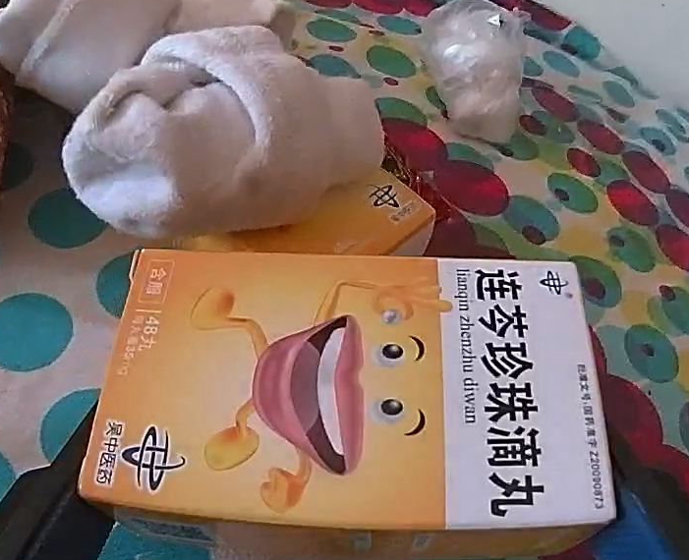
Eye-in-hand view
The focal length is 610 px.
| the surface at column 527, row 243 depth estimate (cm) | 20.9 |
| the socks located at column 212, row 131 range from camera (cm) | 11.5 |
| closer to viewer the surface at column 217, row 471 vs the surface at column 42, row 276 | surface at column 217, row 471 |
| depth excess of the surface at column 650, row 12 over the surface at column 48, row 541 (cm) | 23.7 |
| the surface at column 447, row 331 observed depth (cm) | 10.1 |
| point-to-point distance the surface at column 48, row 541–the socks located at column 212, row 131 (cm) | 8.1 |
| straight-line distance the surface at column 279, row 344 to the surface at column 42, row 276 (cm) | 8.7 |
